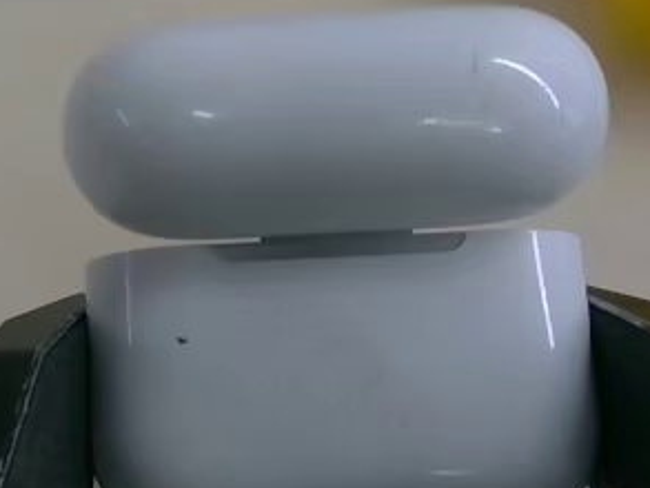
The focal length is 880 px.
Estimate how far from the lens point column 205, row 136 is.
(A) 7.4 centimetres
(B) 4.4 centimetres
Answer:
A
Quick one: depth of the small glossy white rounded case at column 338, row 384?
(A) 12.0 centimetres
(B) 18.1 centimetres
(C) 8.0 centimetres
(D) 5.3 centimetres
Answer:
C
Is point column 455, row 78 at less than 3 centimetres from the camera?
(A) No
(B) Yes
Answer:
A
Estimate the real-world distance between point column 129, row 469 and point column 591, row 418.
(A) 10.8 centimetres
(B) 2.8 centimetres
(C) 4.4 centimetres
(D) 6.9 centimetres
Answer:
C
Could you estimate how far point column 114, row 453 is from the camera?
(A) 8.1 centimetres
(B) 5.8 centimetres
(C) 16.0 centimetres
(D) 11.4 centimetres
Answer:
A
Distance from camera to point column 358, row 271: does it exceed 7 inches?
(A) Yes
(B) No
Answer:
B
